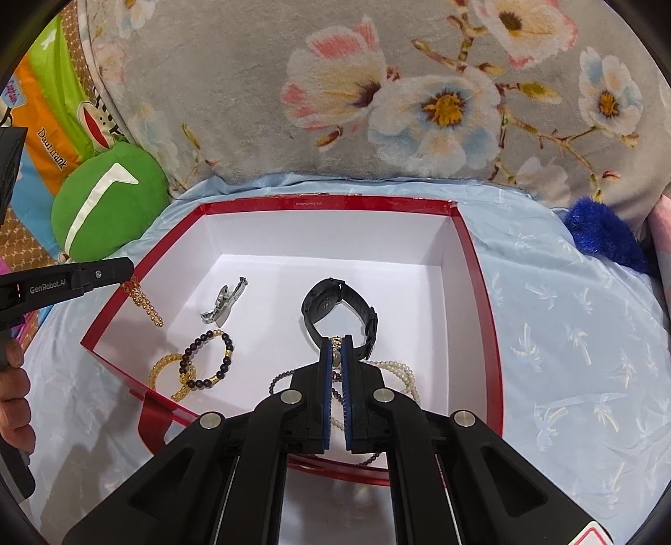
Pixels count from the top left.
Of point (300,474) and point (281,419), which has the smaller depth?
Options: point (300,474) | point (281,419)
point (281,419)
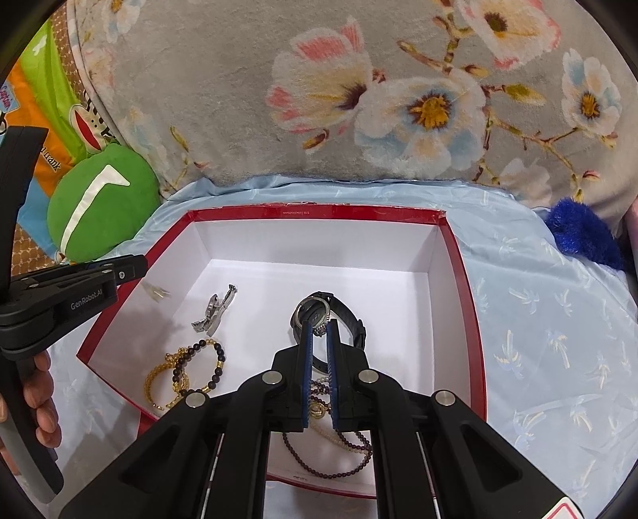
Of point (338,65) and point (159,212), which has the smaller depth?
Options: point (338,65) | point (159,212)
point (338,65)
